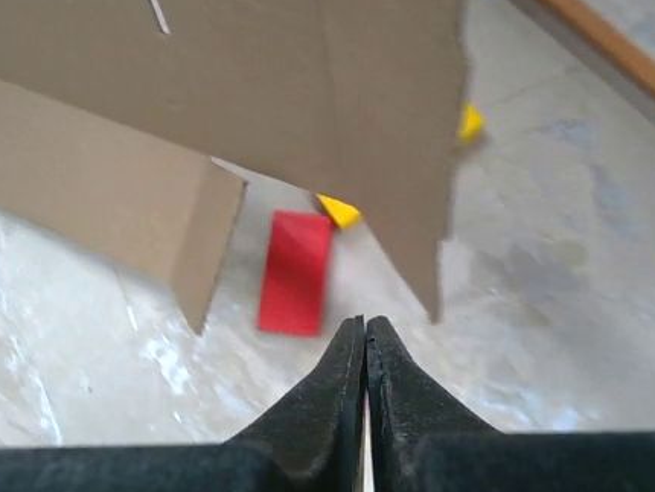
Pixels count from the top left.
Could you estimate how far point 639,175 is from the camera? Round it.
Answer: 29 centimeters
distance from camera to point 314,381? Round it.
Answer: 10 centimeters
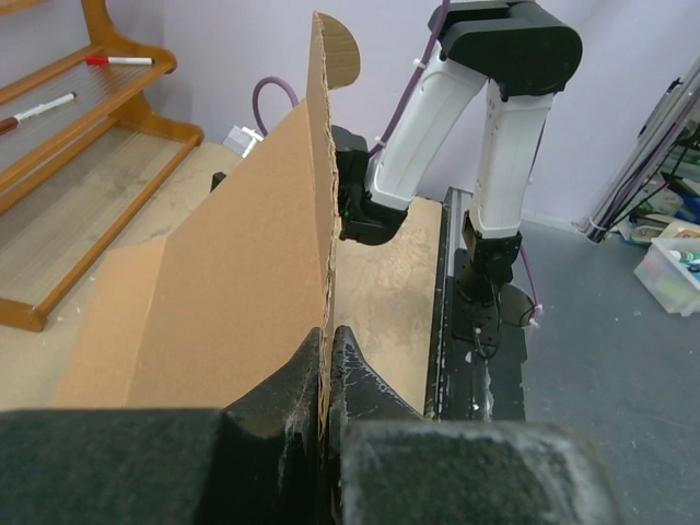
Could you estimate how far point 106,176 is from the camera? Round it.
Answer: 74 centimeters
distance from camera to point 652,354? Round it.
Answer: 66 centimeters
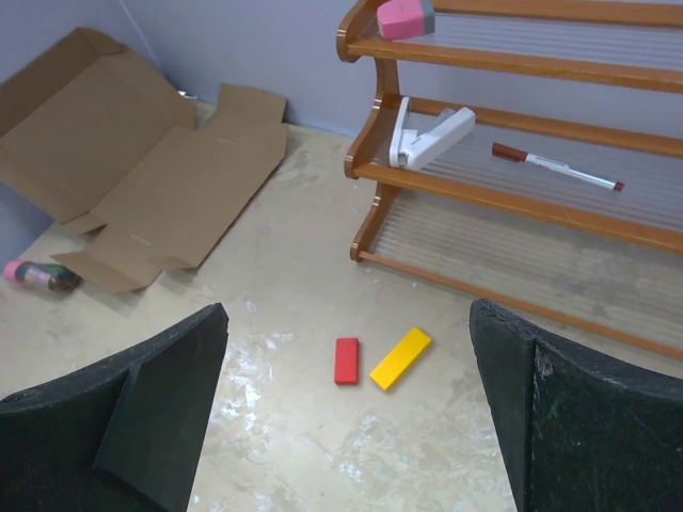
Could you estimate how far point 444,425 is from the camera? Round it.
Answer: 49 centimeters
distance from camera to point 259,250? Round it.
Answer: 67 centimeters
